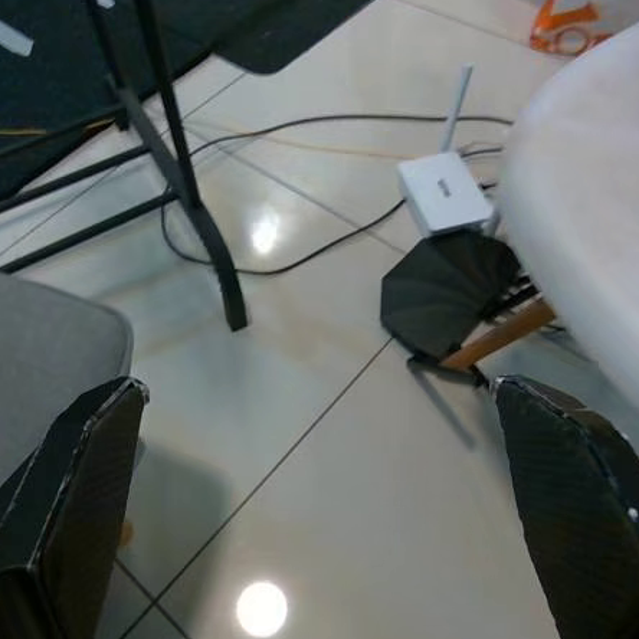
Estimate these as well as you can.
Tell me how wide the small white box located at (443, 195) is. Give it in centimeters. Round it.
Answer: 11 centimeters
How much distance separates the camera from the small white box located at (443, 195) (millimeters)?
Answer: 895 millimeters
